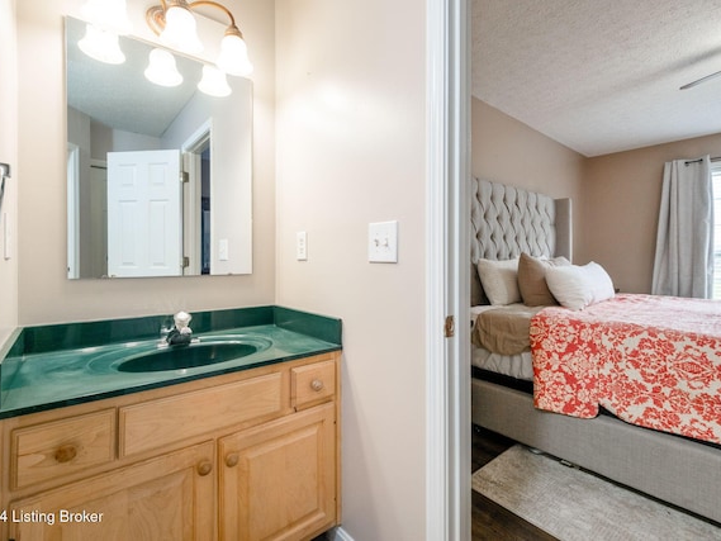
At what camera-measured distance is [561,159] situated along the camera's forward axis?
13.2 feet

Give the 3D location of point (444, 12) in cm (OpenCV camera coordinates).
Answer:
(22, -69, 90)

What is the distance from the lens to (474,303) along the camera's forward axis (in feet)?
8.60

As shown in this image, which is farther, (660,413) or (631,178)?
(631,178)

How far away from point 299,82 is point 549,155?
133 inches

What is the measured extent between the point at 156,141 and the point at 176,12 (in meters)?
0.47

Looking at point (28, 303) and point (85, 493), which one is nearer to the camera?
point (85, 493)

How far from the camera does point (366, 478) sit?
46.4 inches

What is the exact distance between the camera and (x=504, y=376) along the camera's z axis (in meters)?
2.07

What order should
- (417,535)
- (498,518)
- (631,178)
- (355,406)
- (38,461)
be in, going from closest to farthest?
(38,461), (417,535), (355,406), (498,518), (631,178)

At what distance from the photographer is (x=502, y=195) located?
9.65ft

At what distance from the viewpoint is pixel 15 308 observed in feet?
3.60

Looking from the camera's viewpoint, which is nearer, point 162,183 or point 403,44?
point 403,44

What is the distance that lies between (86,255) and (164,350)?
1.45 ft

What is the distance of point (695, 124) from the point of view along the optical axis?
135 inches

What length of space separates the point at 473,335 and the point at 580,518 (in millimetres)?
1022

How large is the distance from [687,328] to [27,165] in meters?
2.77

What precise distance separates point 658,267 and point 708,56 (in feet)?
7.99

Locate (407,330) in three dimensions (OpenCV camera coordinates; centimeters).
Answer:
(14, 18, 103)

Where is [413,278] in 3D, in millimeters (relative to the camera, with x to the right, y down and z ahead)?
(160, 22, 1006)

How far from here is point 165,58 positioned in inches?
53.0

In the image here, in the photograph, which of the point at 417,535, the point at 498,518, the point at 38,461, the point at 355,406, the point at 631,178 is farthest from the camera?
the point at 631,178

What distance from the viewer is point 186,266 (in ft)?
4.78
